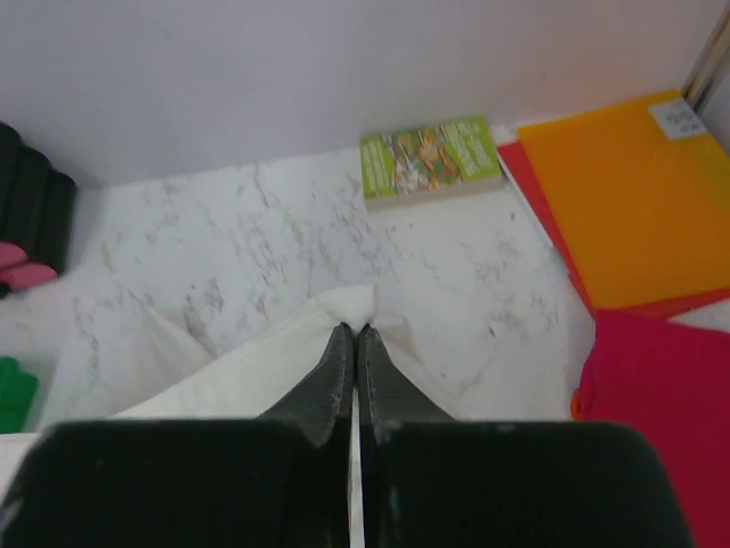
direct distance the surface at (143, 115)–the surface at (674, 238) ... 0.755 metres.
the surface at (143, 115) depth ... 0.673 metres.
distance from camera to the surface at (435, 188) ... 0.639 metres.
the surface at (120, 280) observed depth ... 0.707 metres.
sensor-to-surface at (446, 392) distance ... 0.529 metres.
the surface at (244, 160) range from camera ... 0.762 metres.
